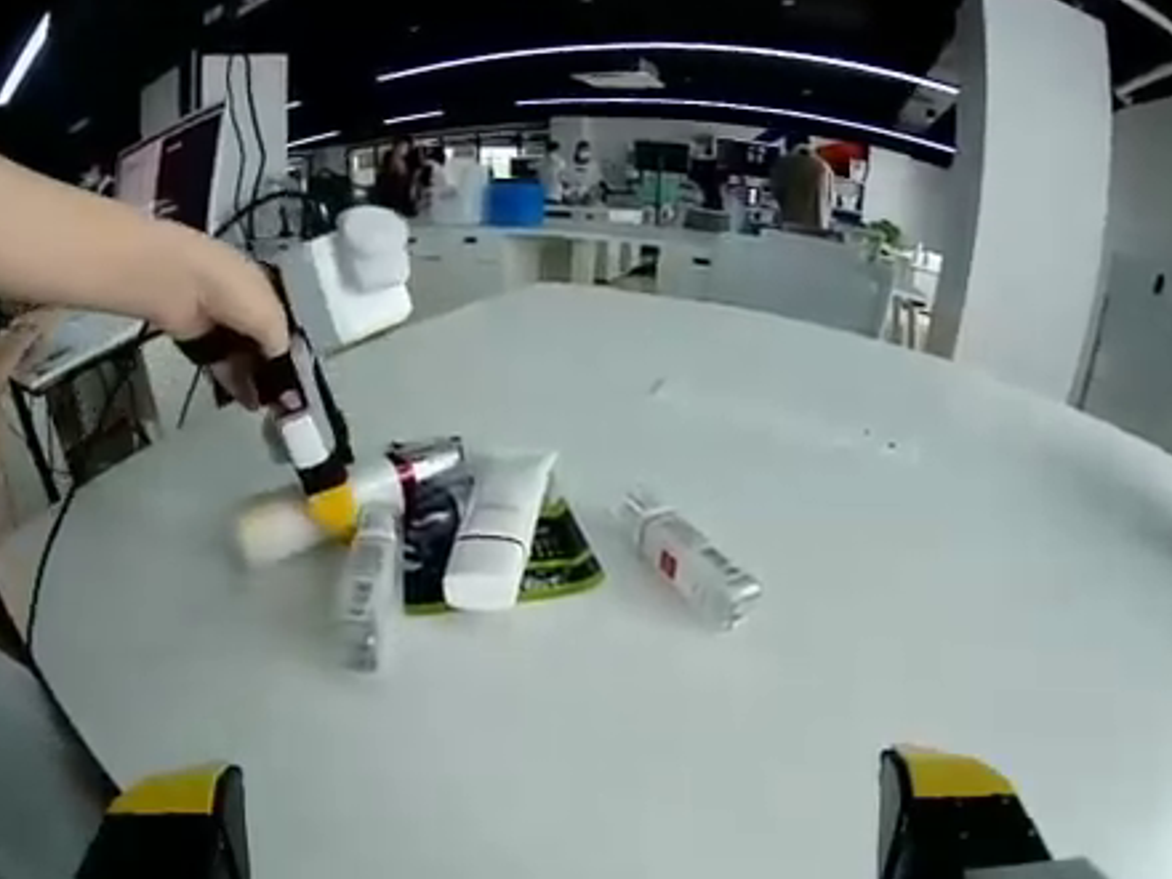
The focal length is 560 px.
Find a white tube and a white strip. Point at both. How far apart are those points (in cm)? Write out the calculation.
White tube: pixel (491, 547), depth: about 30.4 cm
White strip: pixel (699, 105), depth: about 436.0 cm
Difference in the image plane: about 436.1 cm
Depth difference = 436.0 - 30.4 = 405.6 cm
Total distance = sqrt(difference in the image plane^2 + depth difference^2) = sqrt(436.1^2 + 405.6^2) = 595.6 cm
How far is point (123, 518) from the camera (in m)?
0.37
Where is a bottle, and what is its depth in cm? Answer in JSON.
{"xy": [720, 592], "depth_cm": 28.8}
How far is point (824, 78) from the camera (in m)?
3.59
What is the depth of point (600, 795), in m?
0.21
